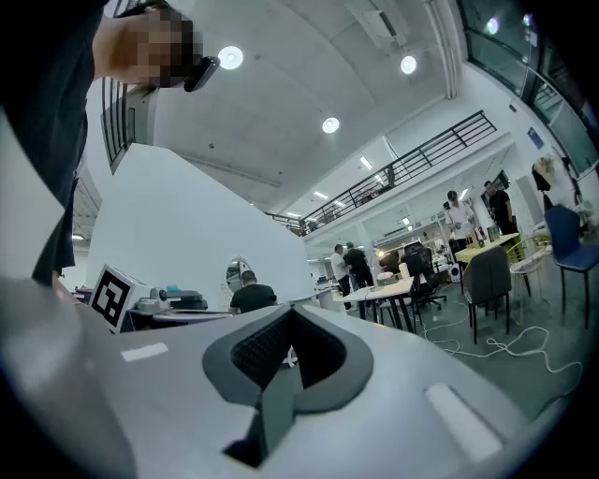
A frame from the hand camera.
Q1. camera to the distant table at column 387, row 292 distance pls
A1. approx. 1.04 m

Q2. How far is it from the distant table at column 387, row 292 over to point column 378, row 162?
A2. approx. 6.69 m

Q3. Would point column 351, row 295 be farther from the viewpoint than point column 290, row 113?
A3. nope

